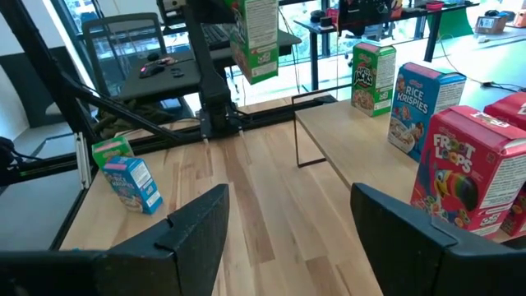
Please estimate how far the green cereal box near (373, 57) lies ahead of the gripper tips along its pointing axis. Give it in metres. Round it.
0.38

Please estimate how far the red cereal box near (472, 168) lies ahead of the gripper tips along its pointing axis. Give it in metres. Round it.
0.11

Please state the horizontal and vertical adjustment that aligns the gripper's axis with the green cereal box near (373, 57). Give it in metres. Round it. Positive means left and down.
(-0.17, -0.04)

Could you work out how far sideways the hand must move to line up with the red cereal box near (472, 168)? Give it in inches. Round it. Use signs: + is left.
-6

